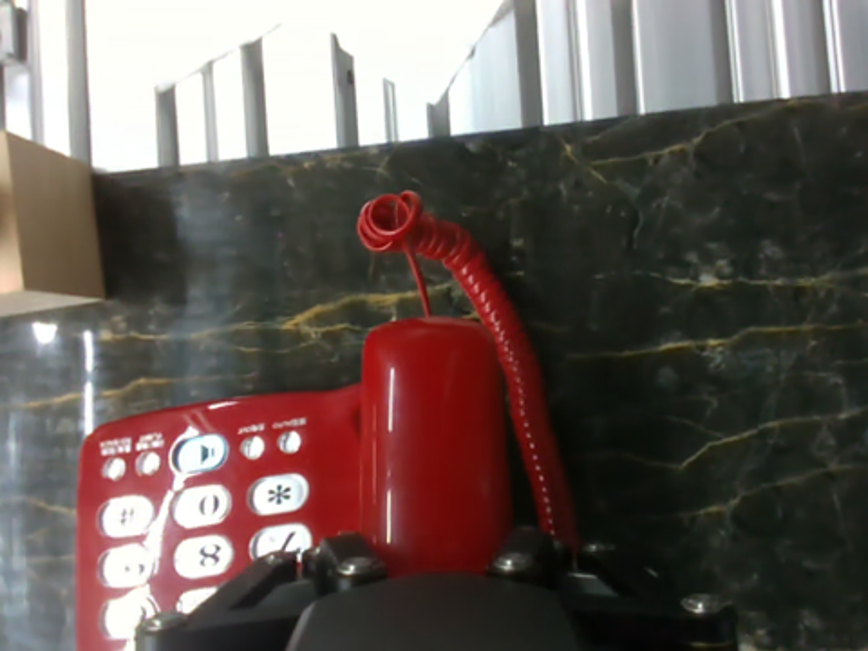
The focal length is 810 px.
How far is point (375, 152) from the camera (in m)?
0.345
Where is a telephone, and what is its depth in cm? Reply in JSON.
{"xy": [225, 480], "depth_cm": 31.1}
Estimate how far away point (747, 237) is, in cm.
32.9
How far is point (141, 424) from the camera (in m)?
0.323
